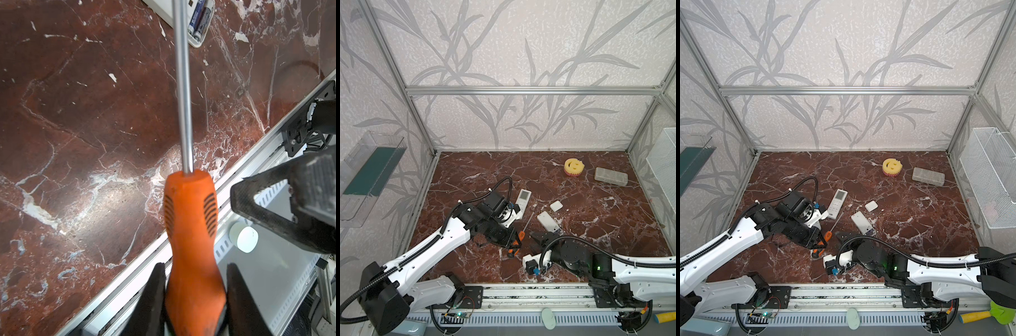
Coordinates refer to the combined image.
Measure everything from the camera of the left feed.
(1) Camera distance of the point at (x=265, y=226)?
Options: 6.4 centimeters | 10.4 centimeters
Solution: 10.4 centimeters
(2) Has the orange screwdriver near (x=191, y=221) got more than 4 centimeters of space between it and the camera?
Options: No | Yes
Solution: Yes
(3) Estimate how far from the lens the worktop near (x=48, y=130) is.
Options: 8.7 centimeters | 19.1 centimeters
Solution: 19.1 centimeters
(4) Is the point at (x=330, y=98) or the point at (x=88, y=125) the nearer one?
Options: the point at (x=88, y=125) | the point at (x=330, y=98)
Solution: the point at (x=88, y=125)
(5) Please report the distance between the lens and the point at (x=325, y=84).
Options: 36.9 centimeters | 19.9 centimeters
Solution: 36.9 centimeters
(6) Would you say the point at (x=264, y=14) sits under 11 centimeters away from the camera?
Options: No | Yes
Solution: No
